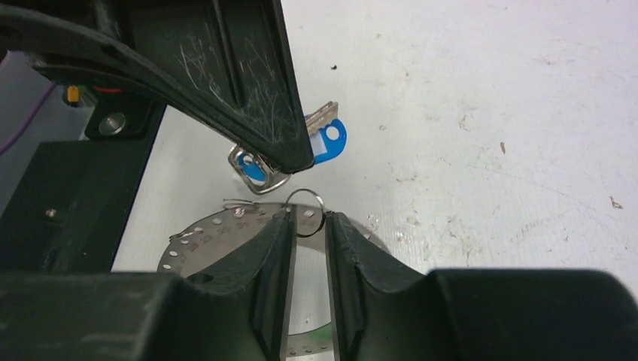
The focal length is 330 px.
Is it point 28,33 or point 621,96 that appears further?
point 621,96

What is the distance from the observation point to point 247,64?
12.9cm

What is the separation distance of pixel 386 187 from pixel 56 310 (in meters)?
0.272

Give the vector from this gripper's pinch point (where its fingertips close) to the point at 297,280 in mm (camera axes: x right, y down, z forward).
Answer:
(-12, 61, 108)

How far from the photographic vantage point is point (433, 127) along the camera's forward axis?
31.4 cm

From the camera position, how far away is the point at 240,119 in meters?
0.126

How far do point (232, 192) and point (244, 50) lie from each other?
0.631ft

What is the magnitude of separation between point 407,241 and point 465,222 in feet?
0.165

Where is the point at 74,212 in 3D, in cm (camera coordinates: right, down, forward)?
(-23.3, 3.1, 31.1)

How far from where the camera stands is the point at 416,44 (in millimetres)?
372

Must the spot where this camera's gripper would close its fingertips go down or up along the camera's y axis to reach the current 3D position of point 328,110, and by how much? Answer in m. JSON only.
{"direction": "up", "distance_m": 0.049}

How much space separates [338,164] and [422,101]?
0.111 meters

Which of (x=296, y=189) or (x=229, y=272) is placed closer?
(x=229, y=272)

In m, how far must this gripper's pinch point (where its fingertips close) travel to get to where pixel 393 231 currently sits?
0.138

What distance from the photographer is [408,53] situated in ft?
1.202

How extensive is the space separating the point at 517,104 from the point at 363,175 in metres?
0.169

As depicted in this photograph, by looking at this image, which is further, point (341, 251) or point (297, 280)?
point (297, 280)

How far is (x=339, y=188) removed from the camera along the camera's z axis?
11.53 inches

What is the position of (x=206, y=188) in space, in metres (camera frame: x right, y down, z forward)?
(-0.104, 0.008, 0.310)

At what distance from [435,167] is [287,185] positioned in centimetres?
13.5

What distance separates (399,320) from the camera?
3.9 cm

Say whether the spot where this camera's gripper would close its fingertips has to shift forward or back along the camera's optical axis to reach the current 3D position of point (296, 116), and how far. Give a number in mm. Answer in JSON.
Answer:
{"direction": "back", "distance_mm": 18}

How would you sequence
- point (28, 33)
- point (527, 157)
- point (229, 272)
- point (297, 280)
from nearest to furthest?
point (229, 272) < point (28, 33) < point (297, 280) < point (527, 157)

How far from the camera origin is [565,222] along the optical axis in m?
0.255

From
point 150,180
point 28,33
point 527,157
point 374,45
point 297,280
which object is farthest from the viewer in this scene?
point 374,45

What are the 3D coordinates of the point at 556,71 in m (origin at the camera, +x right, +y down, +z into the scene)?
(0.245, -0.111, 0.330)

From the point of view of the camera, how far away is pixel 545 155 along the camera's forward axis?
28.5cm
